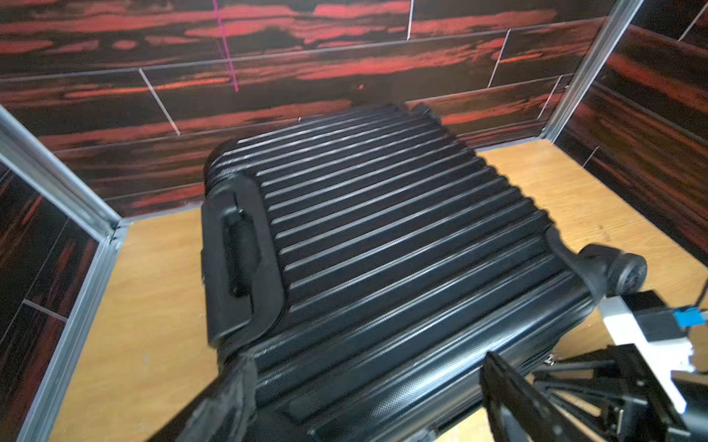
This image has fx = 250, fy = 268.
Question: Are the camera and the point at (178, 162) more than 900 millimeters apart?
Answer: No

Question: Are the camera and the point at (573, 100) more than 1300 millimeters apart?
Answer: No

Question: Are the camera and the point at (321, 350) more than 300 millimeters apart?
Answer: No

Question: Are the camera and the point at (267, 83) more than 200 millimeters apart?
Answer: Yes

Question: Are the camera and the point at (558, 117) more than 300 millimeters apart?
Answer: Yes

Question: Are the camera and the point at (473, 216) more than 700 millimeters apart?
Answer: No

